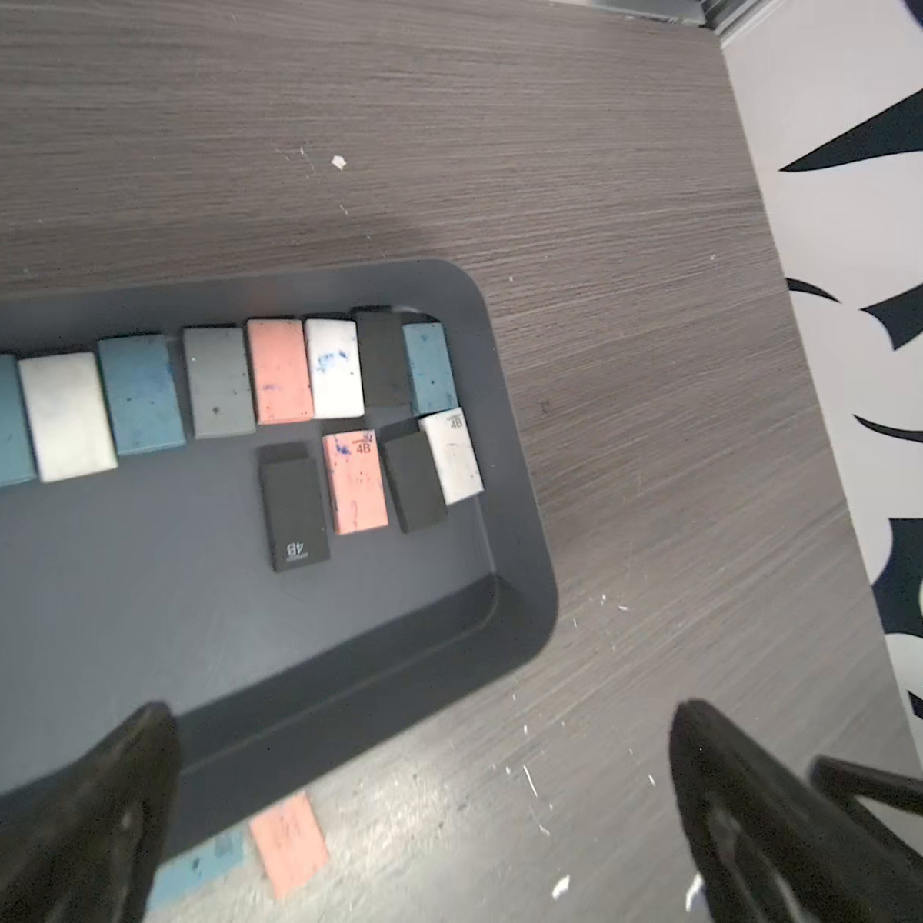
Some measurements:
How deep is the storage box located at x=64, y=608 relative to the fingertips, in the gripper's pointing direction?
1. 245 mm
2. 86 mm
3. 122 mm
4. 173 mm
2.
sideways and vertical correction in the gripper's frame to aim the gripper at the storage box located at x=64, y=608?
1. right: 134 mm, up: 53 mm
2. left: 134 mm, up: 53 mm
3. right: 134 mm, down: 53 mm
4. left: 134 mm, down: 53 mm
4.
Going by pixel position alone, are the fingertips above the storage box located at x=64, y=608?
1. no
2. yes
1.
